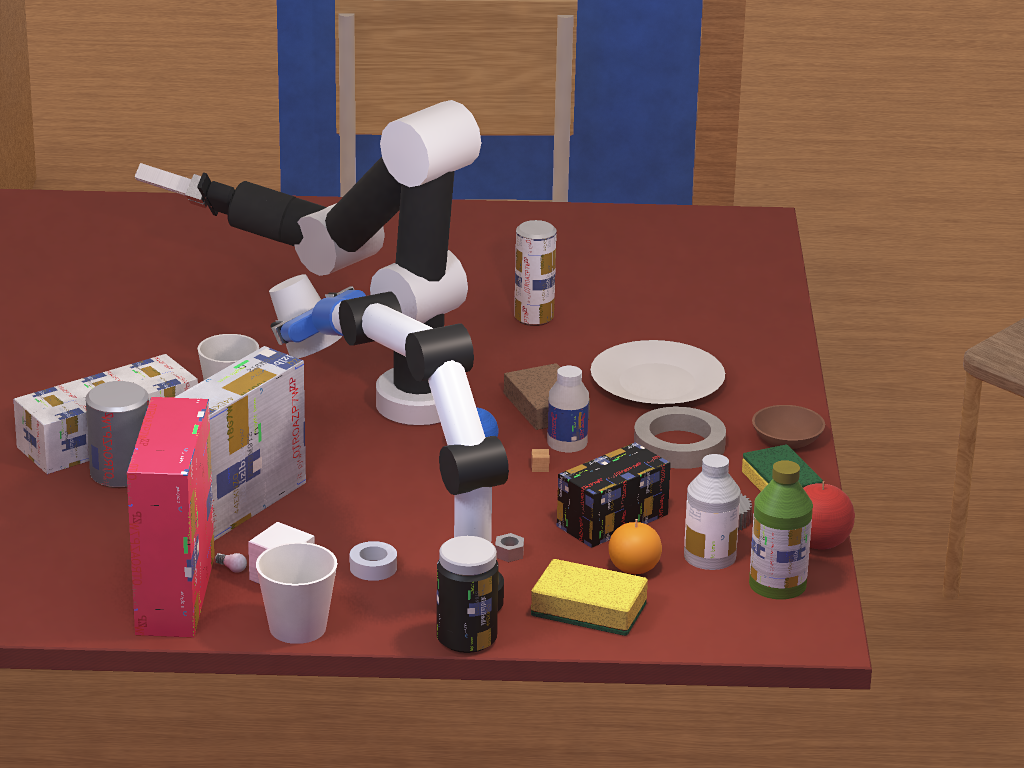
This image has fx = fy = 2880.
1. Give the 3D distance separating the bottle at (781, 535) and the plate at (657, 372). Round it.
Approx. 0.5 m.
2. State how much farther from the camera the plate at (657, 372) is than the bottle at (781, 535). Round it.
Approx. 0.5 m.
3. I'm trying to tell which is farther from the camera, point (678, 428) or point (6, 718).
Point (6, 718).
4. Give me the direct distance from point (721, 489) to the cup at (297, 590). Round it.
Approx. 0.5 m.
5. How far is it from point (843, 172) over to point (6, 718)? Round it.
Approx. 2.6 m.
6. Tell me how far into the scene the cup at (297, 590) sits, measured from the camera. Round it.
Approx. 3.1 m.
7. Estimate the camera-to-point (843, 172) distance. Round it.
Approx. 6.4 m.
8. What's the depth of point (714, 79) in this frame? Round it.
Approx. 5.1 m.
